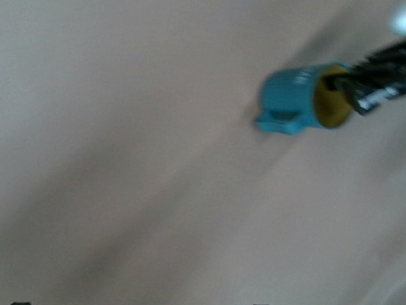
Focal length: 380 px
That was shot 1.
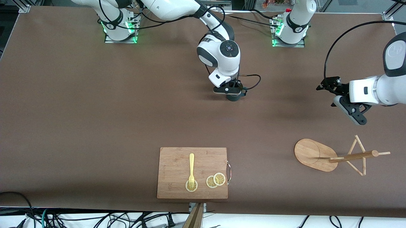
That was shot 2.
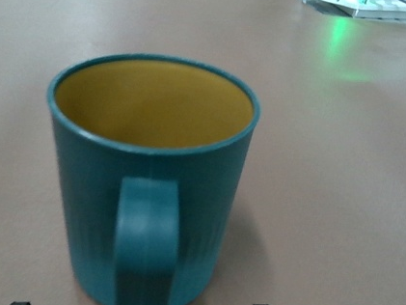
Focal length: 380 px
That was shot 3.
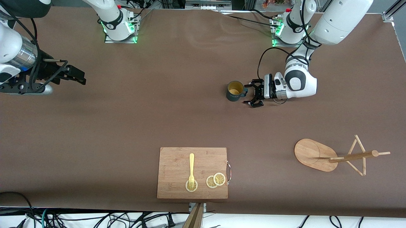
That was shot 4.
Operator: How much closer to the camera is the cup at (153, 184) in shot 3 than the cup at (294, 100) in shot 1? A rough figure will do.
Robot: 35 cm
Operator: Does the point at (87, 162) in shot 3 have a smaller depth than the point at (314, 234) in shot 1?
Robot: yes
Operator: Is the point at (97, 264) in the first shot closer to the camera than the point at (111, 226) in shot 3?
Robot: no
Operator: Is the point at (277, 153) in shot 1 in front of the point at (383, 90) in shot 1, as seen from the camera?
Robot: no
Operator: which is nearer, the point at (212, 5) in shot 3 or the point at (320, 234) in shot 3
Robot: the point at (320, 234) in shot 3
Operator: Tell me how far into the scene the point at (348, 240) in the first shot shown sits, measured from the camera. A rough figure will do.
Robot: about 65 cm
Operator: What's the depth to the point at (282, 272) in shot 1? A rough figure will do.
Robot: about 59 cm
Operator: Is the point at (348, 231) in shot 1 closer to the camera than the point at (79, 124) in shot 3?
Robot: no
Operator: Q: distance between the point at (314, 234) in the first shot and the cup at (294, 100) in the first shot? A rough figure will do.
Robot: about 25 cm
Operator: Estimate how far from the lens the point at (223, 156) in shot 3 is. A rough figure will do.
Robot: about 13 cm
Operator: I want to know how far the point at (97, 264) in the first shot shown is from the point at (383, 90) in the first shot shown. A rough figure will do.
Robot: about 38 cm
